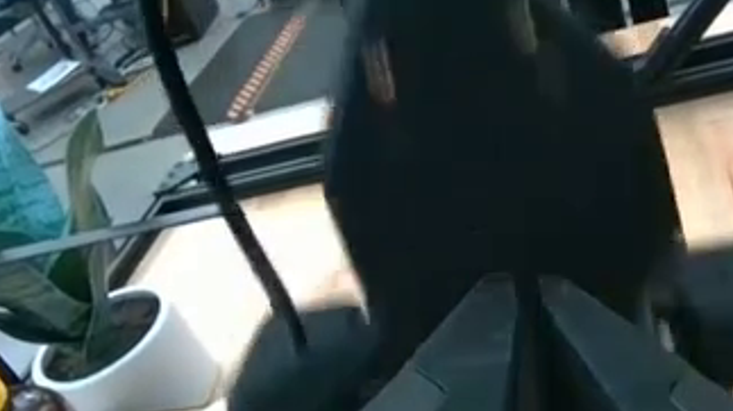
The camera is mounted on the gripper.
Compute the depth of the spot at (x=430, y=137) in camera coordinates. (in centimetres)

approx. 13 cm

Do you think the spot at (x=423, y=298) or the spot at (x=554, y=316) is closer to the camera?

the spot at (x=554, y=316)

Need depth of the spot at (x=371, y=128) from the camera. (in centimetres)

approx. 13 cm

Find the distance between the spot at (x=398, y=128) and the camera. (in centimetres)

approx. 13 cm

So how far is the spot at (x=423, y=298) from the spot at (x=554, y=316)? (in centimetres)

approx. 5 cm

